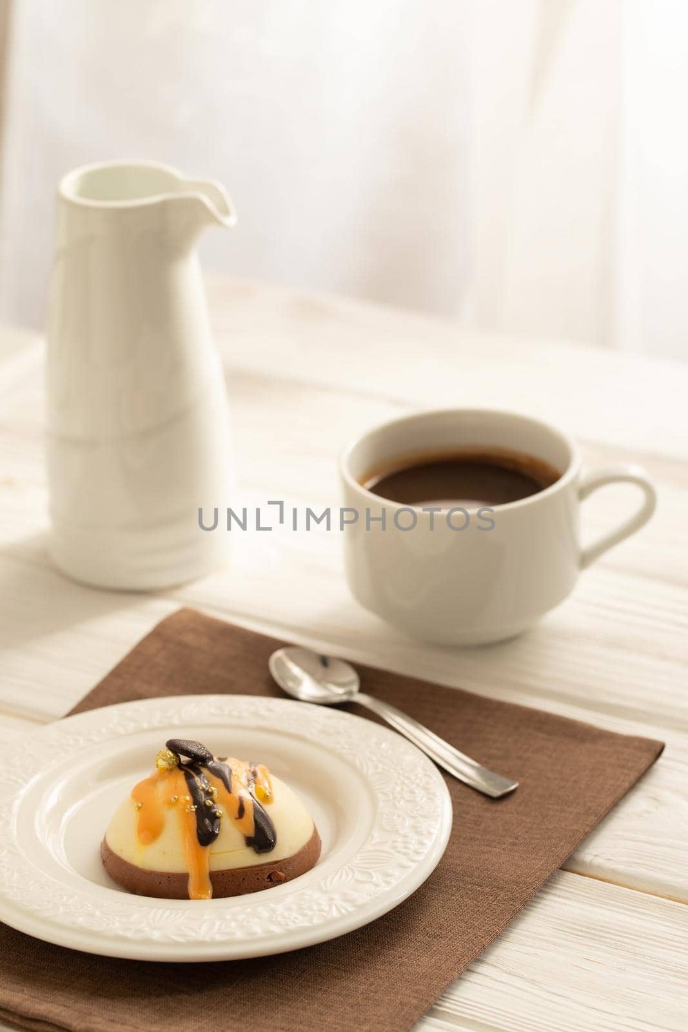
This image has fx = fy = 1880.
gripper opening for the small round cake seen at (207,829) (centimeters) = 7
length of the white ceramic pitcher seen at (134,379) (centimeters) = 17
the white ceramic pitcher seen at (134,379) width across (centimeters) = 7
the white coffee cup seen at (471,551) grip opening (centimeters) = 9
